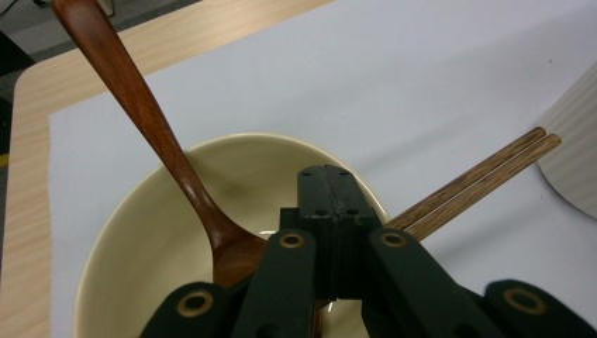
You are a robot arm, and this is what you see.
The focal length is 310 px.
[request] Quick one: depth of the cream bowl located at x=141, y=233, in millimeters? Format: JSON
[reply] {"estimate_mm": 136}
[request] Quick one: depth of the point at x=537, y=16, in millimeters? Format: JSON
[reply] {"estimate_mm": 224}
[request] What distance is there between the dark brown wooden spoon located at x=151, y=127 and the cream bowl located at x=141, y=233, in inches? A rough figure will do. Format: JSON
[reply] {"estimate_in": 2}
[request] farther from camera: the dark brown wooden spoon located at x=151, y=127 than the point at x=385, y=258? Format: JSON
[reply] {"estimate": true}
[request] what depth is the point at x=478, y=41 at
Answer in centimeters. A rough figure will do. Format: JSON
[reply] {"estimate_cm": 22}
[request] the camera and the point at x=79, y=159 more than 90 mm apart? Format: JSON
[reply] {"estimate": true}
